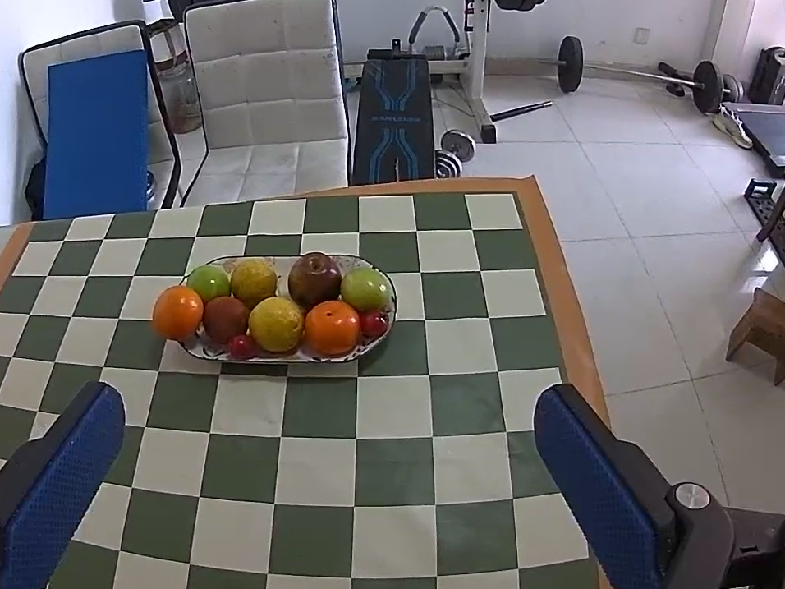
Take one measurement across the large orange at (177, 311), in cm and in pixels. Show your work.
Physical size ≈ 6.0 cm
Opposite edges: (169, 338), (186, 287)
Apparent size = sqrt((186 - 169)^2 + (338 - 287)^2) = 54 px
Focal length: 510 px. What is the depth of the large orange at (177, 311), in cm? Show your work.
Distance = focal length * physical size / apparent size = 510 * 6.0 / 54 = 56.7 cm
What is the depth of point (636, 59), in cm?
225.5
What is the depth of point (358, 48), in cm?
230.2
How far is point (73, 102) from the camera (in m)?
1.168
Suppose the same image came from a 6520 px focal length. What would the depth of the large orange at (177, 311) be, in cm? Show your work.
Distance = focal length * physical size / apparent size = 6520 * 6.0 / 54 = 724.4 cm
